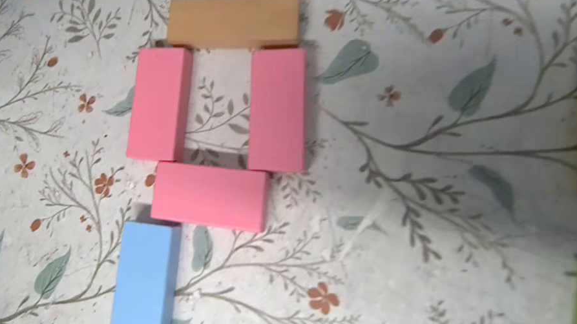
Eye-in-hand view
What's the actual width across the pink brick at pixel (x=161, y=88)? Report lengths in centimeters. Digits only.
3.2
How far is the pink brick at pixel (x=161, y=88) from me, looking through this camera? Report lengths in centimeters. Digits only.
24.6
